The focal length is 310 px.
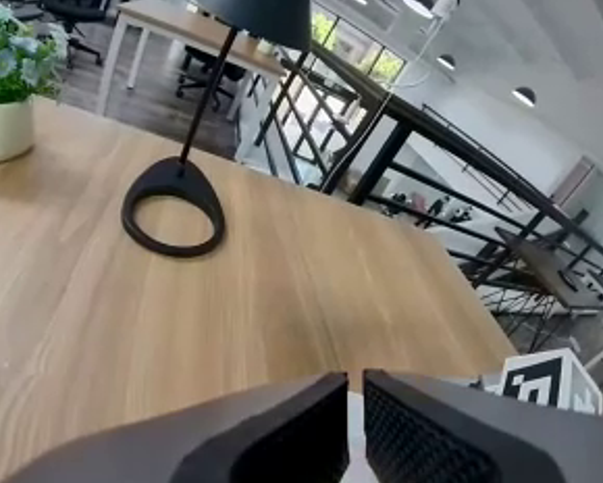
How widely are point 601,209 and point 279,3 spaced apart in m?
6.621

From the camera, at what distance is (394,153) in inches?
46.06

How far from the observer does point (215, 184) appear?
548 mm

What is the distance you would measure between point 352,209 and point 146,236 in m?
0.481

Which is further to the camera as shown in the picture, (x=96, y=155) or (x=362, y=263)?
(x=362, y=263)

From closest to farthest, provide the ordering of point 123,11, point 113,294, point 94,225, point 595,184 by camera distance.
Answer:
1. point 113,294
2. point 94,225
3. point 123,11
4. point 595,184

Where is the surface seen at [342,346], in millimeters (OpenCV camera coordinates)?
(51, 139, 404)

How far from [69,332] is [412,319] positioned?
1.573 ft

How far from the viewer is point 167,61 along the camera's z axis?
10.337 ft

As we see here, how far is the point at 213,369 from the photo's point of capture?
1.008 ft

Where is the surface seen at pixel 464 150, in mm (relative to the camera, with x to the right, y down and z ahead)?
(701, -390, 1203)

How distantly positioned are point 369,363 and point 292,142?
1640 mm

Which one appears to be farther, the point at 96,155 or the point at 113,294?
the point at 96,155

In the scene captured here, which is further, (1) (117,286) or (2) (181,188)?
(2) (181,188)

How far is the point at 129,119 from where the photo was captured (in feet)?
6.510

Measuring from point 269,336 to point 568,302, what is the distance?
1.641m

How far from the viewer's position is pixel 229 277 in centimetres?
40.9

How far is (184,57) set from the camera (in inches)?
138.33

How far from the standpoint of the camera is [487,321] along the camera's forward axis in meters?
0.632

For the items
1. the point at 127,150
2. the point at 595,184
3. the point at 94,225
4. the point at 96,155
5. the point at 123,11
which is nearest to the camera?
the point at 94,225

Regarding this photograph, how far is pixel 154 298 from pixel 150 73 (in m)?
3.167

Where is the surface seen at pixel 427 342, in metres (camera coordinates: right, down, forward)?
(0.205, 0.172, 0.487)

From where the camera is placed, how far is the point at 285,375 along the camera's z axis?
0.337m
